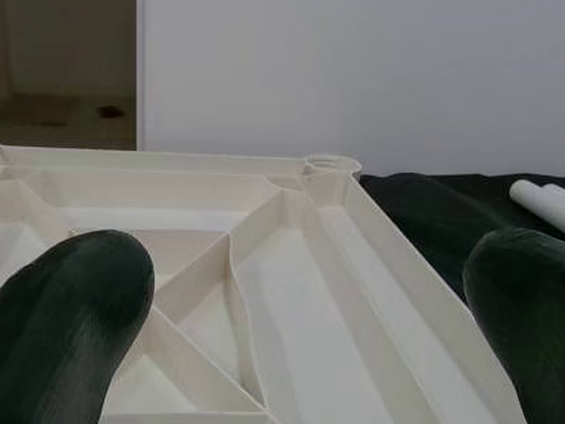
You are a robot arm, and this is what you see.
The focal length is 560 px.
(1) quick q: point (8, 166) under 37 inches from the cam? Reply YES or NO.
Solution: YES
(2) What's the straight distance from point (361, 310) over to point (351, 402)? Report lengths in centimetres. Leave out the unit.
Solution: 6.4
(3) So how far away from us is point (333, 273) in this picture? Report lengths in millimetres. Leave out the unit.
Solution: 354
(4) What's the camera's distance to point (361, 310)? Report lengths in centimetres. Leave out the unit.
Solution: 30.9
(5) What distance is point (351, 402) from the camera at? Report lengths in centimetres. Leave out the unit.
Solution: 25.6
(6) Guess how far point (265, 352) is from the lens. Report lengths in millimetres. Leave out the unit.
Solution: 284
